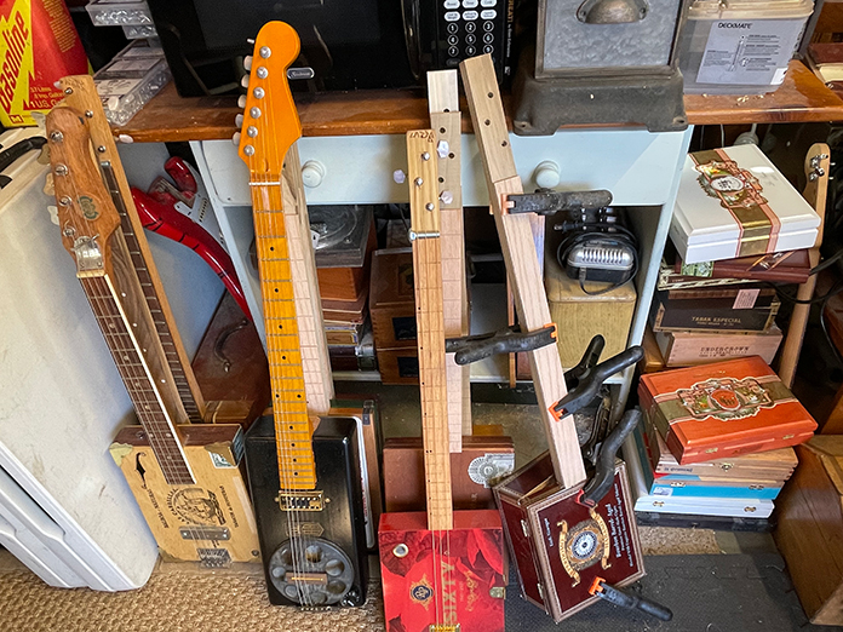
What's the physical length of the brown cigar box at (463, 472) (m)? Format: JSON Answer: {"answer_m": 0.20}
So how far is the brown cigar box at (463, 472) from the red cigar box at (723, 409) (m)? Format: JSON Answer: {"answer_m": 0.42}
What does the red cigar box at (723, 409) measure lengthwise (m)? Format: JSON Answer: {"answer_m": 0.27}
